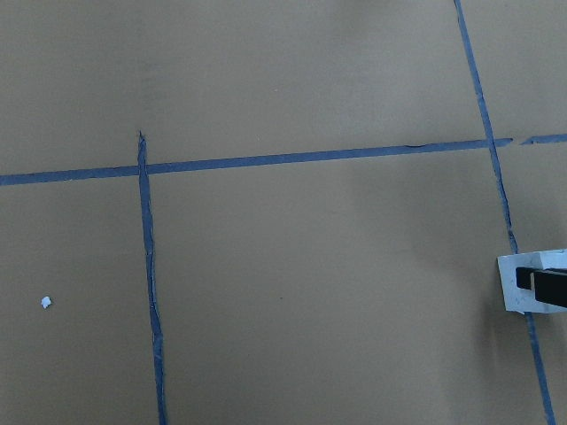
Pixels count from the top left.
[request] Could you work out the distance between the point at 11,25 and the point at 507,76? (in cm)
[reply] 56.9 cm.
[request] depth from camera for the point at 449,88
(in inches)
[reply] 19.7 in.
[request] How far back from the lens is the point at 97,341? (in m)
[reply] 0.376 m.
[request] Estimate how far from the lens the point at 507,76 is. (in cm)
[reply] 51.9 cm.
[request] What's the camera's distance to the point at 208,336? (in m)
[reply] 0.394 m.
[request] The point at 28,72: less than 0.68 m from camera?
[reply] Yes.
